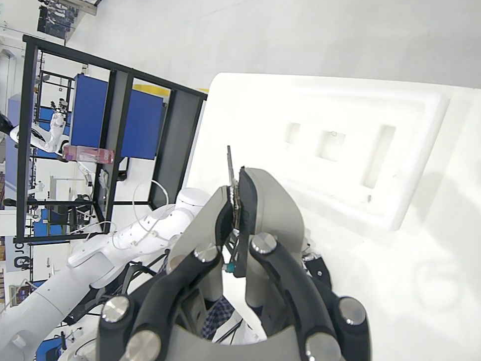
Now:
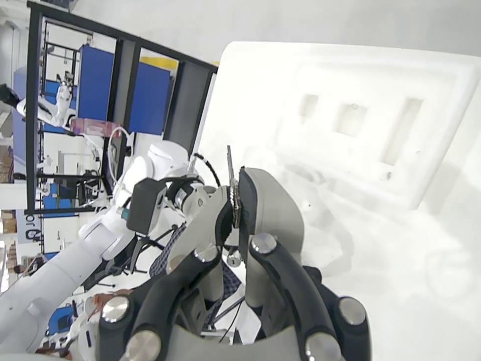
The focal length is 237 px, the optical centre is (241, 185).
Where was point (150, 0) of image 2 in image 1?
[144, 31]
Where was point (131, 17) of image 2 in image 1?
[126, 47]
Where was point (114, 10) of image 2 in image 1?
[109, 40]
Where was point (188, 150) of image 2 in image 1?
[180, 174]
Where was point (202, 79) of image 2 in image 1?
[194, 106]
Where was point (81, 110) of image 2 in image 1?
[74, 137]
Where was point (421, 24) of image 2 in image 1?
[398, 51]
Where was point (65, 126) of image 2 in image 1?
[58, 151]
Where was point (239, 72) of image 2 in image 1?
[227, 101]
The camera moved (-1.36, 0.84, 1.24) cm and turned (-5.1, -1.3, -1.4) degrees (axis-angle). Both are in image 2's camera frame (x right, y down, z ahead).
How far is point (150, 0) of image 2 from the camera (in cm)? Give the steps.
In image 1: (144, 31)
Lens distortion: too large to triangulate
Depth ≈ 268.8 cm
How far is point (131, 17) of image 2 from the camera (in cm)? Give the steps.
In image 1: (126, 47)
Lens distortion: too large to triangulate
Depth ≈ 312.2 cm
